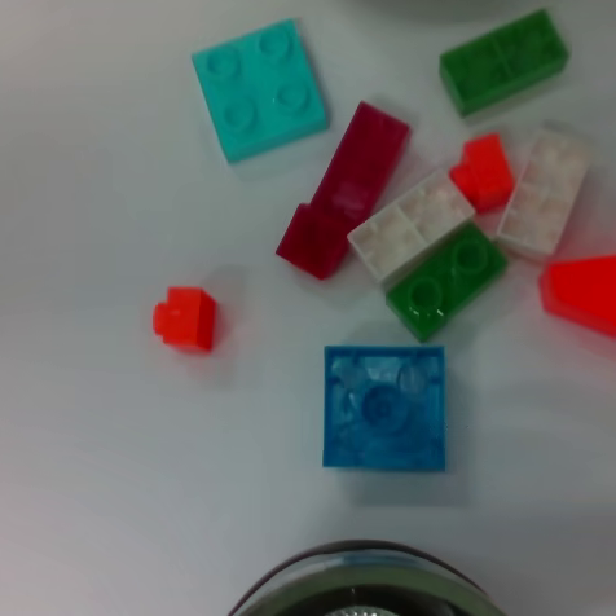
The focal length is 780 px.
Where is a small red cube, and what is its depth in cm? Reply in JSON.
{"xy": [184, 319], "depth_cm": 20.7}
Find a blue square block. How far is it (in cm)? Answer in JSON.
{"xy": [262, 92], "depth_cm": 22.2}
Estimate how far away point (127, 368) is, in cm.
22.1
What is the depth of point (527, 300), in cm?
21.3
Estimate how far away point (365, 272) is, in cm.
21.9
